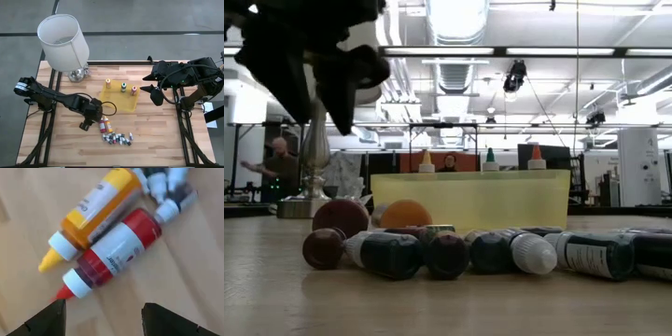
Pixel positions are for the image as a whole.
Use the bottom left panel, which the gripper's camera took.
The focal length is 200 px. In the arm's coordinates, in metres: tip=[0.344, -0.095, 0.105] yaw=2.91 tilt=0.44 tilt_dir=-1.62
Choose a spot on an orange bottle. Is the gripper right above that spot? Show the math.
Orange bottle: at (96, 205)
Where the gripper would land: (106, 300)
Gap right in the image ≈ -0.008 m
Gap up in the image ≈ 0.082 m
Image right, in the arm's axes = (cos(yaw), sin(yaw)) = (cos(2.91), sin(2.91)) = (-0.973, 0.230)
Image up, in the arm's axes = (-sin(yaw), cos(yaw)) = (-0.230, -0.973)
Move = gap right × image right + gap up × image up = -0.008 × (-0.973, 0.230) + 0.082 × (-0.230, -0.973) = (-0.011, -0.082) m
Goal = tip + move = (0.344, -0.095) + (-0.011, -0.082) = (0.333, -0.177) m
Length of the move = √((-0.011)² + (-0.082)²) = 0.083 m
Lined up (within 0.02 m)? 0.083 ≥ 0.02, so no
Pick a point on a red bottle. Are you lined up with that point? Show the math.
Red bottle: at (117, 253)
Where the gripper would land: (106, 300)
Gap right in the image ≈ 0.010 m
Gap up in the image ≈ 0.041 m
Image right, in the arm's axes = (cos(yaw), sin(yaw)) = (cos(2.91), sin(2.91)) = (-0.973, 0.230)
Image up, in the arm's axes = (-sin(yaw), cos(yaw)) = (-0.230, -0.973)
Move = gap right × image right + gap up × image up = 0.010 × (-0.973, 0.230) + 0.041 × (-0.230, -0.973) = (-0.019, -0.038) m
Goal = tip + move = (0.344, -0.095) + (-0.019, -0.038) = (0.325, -0.133) m
Length of the move = √((-0.019)² + (-0.038)²) = 0.042 m
Lined up (within 0.02 m)? 0.042 ≥ 0.02, so no
